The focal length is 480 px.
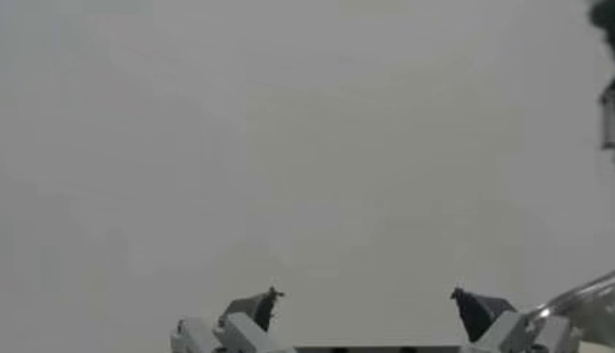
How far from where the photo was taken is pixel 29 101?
2.237 ft

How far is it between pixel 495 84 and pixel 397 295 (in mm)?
368

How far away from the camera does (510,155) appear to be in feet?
2.35

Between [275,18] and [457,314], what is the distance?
0.51 meters

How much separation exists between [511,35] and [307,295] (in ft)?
1.74

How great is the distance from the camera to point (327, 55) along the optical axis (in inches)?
28.49

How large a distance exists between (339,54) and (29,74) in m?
0.44

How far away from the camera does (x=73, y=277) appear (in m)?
0.64

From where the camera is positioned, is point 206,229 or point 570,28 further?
point 570,28

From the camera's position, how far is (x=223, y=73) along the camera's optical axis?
705 mm

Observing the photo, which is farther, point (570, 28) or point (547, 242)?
point (570, 28)

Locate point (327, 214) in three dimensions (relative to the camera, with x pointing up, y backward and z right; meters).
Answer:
(-0.055, -0.674, 0.030)

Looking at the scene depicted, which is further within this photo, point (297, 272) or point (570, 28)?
point (570, 28)

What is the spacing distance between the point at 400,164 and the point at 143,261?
38.2 cm

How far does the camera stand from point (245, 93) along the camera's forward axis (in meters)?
0.70

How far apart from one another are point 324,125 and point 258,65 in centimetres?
13.1

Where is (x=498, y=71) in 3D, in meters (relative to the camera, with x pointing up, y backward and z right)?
(0.168, -0.745, 0.306)

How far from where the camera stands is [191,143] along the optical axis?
683 millimetres

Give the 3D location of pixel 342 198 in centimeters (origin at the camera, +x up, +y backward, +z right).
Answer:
(-3.2, -68.0, 5.1)

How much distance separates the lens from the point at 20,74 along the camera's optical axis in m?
0.69

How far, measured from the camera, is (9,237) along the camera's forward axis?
2.118 feet
